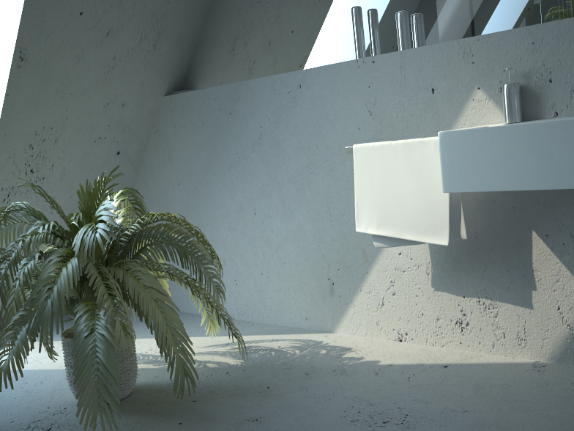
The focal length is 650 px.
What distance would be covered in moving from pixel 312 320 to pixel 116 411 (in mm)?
1385

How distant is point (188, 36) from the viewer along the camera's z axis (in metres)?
3.40

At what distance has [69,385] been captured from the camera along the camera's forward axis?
8.07 feet

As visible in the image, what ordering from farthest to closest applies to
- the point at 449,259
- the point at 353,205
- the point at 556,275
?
the point at 353,205 > the point at 449,259 > the point at 556,275

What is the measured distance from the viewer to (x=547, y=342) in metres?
2.46

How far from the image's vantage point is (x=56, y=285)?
6.90 feet

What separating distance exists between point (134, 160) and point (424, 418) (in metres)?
2.27

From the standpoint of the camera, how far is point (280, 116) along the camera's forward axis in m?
3.06

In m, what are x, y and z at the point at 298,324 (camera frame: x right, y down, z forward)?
(0.05, 0.53, 3.20)

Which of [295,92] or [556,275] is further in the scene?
[295,92]

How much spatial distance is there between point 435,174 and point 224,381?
3.75 ft

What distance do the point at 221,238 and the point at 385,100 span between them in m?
1.21

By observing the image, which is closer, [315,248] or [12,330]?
[12,330]

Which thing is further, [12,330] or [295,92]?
[295,92]

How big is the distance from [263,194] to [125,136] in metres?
0.90

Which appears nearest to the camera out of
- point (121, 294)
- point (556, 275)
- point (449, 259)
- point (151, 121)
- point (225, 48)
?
point (121, 294)

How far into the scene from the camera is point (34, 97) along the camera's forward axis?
115 inches

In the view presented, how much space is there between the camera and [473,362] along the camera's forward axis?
253 centimetres

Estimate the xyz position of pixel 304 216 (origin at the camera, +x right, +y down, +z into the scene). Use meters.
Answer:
(0.08, 0.00, 3.06)

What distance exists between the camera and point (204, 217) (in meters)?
3.49

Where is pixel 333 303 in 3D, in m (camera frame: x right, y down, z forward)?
(0.22, 0.41, 3.04)

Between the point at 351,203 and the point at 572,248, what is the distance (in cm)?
92

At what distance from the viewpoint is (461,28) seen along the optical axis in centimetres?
258
